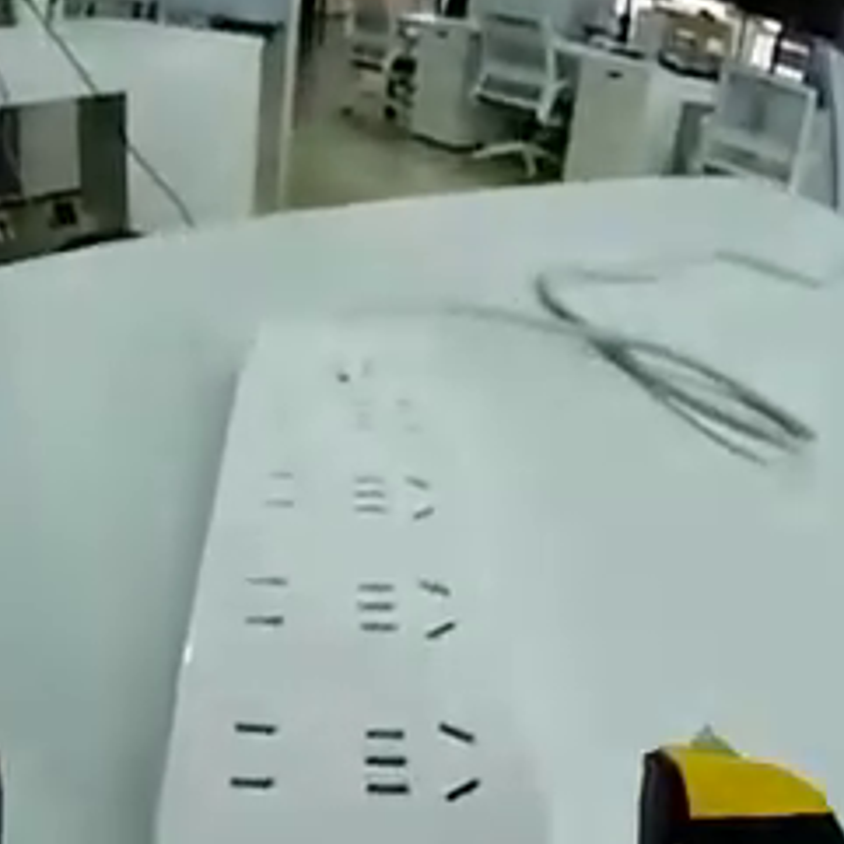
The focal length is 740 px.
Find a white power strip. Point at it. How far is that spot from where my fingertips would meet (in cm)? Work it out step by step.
Where the fingertips would meet: at (381, 726), depth: about 12.8 cm
White power strip: at (348, 796), depth: about 12.1 cm
Forward = object depth - fingertip depth = 12.1 - 12.8 = -0.7 cm
Right of the fingertips: about -0.6 cm
Down from the fingertips: about 1.2 cm
Total distance = sqrt(forward^2 + right^2 + down^2) = sqrt((-0.7)^2 + (-0.6)^2 + 1.2^2) = 1.5 cm
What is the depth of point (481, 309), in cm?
39.0
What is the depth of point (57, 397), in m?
0.288
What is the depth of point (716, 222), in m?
0.628
